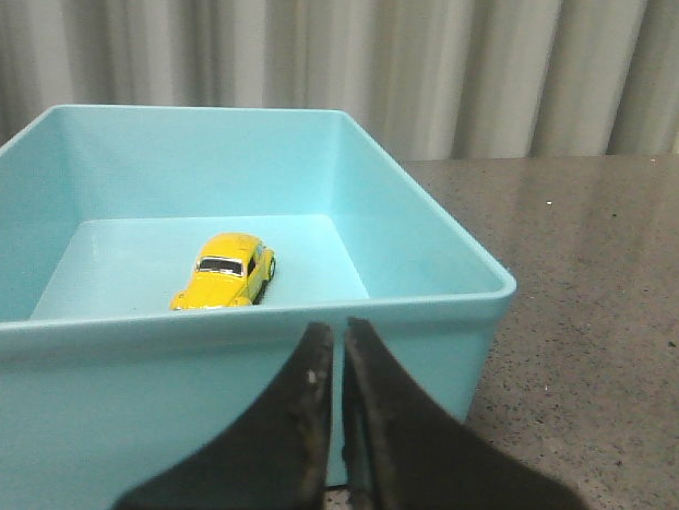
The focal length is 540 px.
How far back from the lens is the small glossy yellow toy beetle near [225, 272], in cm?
~33.8 cm.
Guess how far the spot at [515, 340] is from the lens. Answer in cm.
~36.4 cm.
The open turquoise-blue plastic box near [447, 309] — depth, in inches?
~8.0 in.
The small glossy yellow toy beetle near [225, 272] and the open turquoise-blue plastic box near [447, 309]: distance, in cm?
~17.6 cm.
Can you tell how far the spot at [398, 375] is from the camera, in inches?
~3.5 in.
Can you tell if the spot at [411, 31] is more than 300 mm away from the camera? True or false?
True.
